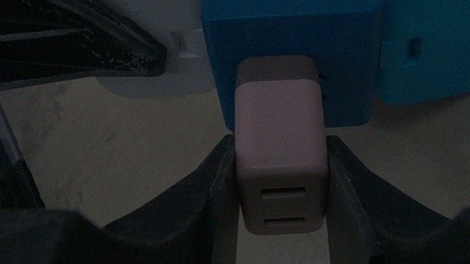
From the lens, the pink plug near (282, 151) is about 11.9 cm away.
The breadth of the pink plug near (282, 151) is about 2.5 cm.
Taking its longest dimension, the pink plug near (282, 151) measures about 5.3 cm.
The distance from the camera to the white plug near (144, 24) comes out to 17.3 cm.
